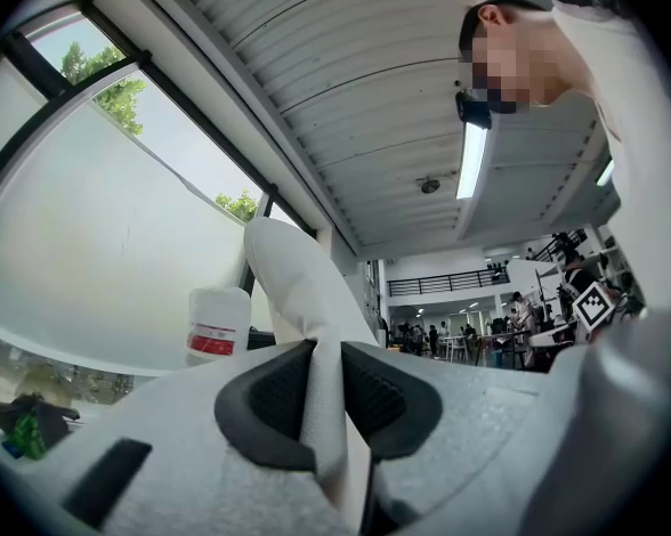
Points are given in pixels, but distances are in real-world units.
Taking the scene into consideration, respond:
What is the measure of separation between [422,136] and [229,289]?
199.5 centimetres

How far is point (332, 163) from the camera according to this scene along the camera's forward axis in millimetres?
1707

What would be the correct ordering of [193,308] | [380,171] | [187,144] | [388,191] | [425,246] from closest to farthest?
1. [193,308]
2. [187,144]
3. [380,171]
4. [388,191]
5. [425,246]

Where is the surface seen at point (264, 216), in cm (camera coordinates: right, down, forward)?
(-65.6, -47.7, 145.8)

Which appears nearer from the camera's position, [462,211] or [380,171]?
[380,171]

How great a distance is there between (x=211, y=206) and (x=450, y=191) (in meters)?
2.67

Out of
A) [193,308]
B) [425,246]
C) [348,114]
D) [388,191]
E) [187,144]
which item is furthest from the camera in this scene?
[425,246]

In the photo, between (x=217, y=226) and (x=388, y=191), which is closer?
(x=217, y=226)

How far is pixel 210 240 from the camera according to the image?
3.430 feet

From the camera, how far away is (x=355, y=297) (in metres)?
1.86

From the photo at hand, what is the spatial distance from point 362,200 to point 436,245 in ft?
5.41

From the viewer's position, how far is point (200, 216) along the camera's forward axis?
0.97m

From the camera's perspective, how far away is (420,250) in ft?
9.75

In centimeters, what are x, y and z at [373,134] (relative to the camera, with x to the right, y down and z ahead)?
(38.3, -127.3, 135.5)

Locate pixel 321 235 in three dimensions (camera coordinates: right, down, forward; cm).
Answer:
(-19.9, -45.9, 237.3)

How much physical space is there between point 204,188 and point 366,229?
2444 mm

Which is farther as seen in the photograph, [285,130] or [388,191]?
[388,191]

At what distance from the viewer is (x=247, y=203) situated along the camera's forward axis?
1369 mm

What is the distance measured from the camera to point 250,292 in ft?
4.19

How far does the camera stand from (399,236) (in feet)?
10.03

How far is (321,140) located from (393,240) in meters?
2.25

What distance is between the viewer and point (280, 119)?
1.16 metres

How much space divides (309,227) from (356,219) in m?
0.78
